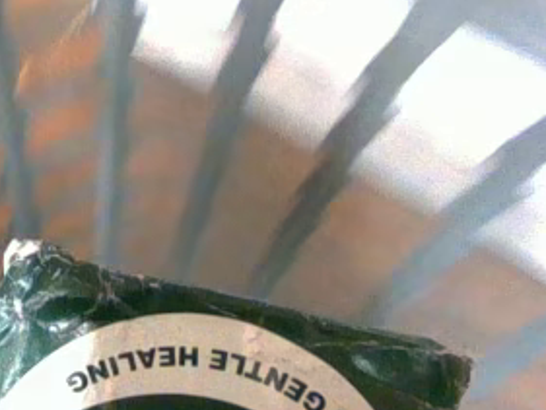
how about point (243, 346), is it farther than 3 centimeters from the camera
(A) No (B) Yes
(B) Yes
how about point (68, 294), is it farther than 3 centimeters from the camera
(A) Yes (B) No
(A) Yes
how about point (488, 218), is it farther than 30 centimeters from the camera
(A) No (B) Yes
(A) No
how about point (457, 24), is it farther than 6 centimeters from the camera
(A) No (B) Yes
(B) Yes
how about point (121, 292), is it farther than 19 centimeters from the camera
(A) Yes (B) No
(B) No
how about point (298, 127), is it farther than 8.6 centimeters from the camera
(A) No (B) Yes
(B) Yes
